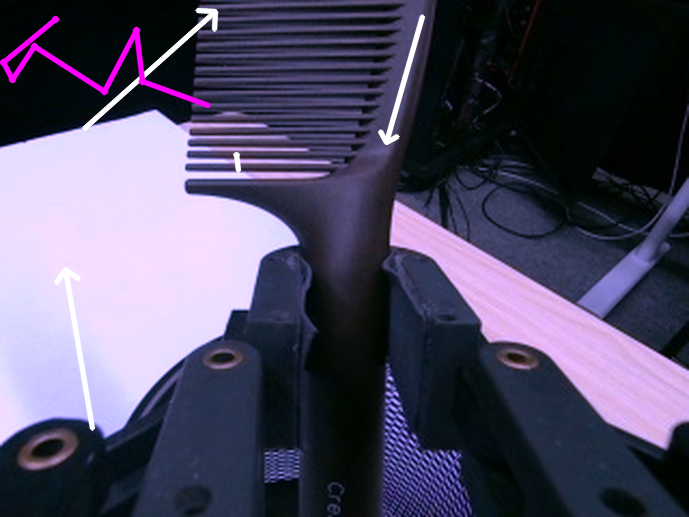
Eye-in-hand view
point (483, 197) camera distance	1626 millimeters
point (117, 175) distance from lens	347 millimeters
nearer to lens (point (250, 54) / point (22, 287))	point (250, 54)
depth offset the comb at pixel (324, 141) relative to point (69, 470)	32 millimeters
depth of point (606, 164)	1611 millimeters
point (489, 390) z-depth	63 millimeters
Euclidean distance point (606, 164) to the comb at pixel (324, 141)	1777 millimeters
